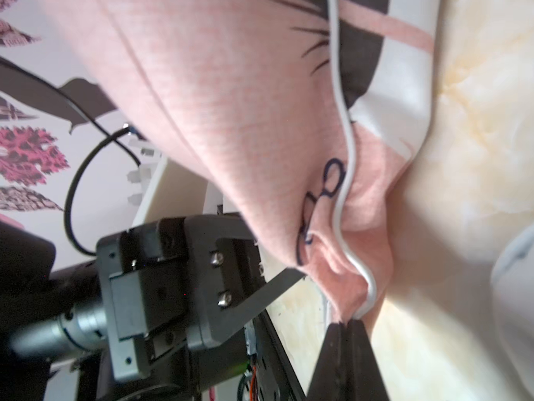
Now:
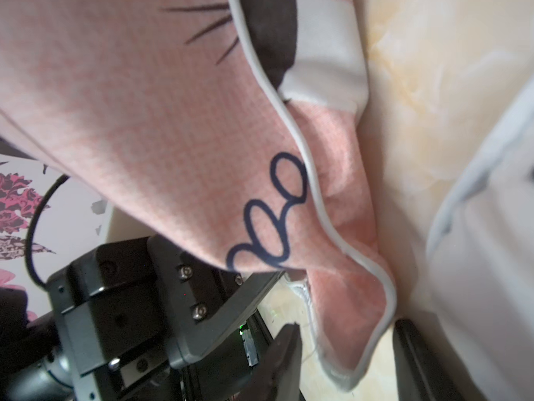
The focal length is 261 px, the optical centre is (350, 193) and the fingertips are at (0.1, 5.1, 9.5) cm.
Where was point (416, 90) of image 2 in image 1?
[490, 132]
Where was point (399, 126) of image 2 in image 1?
[467, 159]
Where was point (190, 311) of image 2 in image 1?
[217, 297]
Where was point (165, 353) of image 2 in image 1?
[185, 332]
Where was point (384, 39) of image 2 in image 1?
[465, 82]
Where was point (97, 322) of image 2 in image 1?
[145, 291]
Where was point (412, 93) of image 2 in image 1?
[486, 134]
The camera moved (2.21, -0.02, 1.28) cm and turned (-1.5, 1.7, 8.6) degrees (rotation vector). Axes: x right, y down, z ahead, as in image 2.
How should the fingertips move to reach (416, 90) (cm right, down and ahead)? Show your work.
Match in image 1: (490, 132)
Lens distortion: small
Corrected for the turn = (490, 132) rotated by (1.5, -1.7, -8.6) degrees = (470, 106)
Parallax in x = 470 − 416 = 54 px
Pixels from centre = 470 − 350 = 120 px
Depth = (focal length × move right − pixels from centre × move ahead) / parallax = (261 × 2.21 − 120 × 1.28) / 54 = (576.81 − 153.6) / 54 = 423.21 / 54 = 7.8 cm
Right of the camera ≈ 2.0 cm
Down from the camera ≈ -2.9 cm
Offset = (right, down, depth) − fingertips = (2.0, -2.9, 7.8) − (0.1, 5.1, 9.5) = (1.9, -8.0, -1.7) cm
Between the fingers? no
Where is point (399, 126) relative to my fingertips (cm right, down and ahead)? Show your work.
Match in image 1: (467, 159)
Lens distortion: small
Corrected for the turn = (467, 159) rotated by (1.5, -1.7, -8.6) degrees = (452, 136)
Parallax in x = 452 − 399 = 53 px
Pixels from centre = 452 − 350 = 102 px
Depth = (focal length × move right − pixels from centre × move ahead) / parallax = (261 × 2.21 − 102 × 1.28) / 53 = (576.81 − 130.56) / 53 = 446.25 / 53 = 8.4 cm
Right of the camera ≈ 1.6 cm
Down from the camera ≈ -2.0 cm
Offset = (right, down, depth) − fingertips = (1.6, -2.0, 8.4) − (0.1, 5.1, 9.5) = (1.5, -7.1, -1.1) cm
Between the fingers? no
